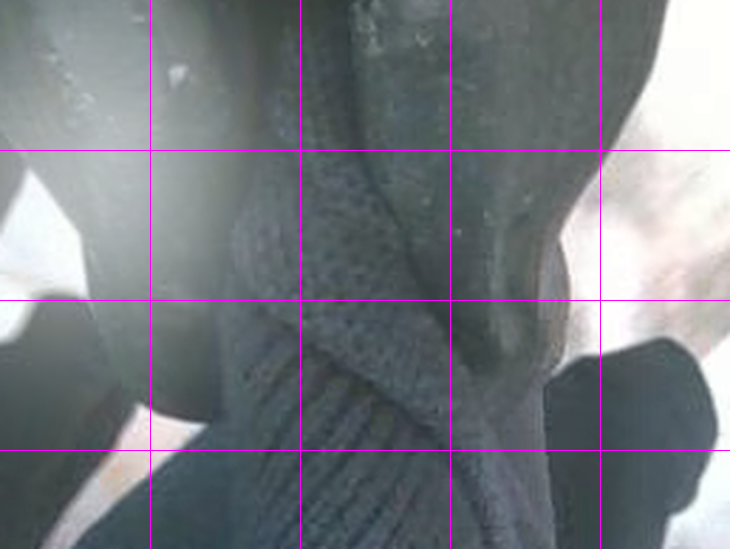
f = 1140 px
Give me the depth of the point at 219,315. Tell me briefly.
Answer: 7.1 cm or so.
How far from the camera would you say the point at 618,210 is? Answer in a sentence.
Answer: The camera is 93.6 cm from the point at 618,210.
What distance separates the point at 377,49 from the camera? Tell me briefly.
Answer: 5.8 cm, roughly.
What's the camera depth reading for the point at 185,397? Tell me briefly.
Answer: Roughly 8.1 cm.
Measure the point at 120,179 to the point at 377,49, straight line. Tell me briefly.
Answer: Straight line: 1.6 cm.
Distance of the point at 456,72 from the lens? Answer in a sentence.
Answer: Its depth is about 5.7 cm.
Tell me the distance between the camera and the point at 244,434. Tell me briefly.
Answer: 6.7 cm or so.
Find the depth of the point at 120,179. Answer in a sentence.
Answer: The point at 120,179 sits about 6.2 cm away.
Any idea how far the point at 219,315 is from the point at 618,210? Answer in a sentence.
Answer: I get 89.4 cm.
